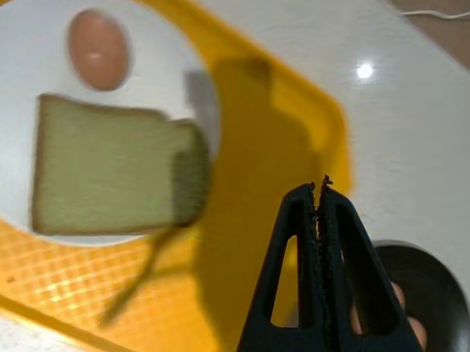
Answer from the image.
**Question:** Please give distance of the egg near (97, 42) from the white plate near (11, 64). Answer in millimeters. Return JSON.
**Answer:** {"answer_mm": 74}

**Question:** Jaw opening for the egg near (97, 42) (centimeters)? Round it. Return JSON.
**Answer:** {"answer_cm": 4}

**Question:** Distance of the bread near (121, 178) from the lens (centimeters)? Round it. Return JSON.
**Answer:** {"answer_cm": 34}

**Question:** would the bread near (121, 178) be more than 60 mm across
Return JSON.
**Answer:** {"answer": true}

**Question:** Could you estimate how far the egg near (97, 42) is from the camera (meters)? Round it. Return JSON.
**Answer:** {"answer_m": 0.31}

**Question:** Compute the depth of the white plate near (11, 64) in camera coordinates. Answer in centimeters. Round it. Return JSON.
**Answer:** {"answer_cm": 32}

